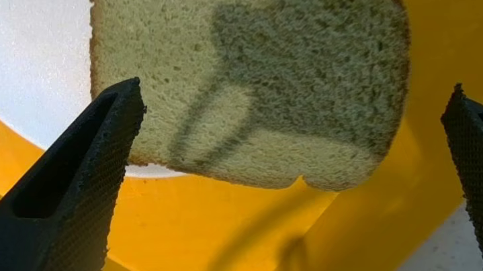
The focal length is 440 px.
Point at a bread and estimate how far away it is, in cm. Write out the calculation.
Location: (258, 33)
Edges: (92, 36), (406, 83)
Apparent size = √((406 − 92)² + (83 − 36)²) = 317 px
True size ≈ 12.4 cm
Depth = focal length × true size / apparent size = 440 × 12.4 / 317 = 17.2 cm
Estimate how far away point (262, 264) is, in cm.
24.7
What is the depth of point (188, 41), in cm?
16.9
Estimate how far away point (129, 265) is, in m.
0.26
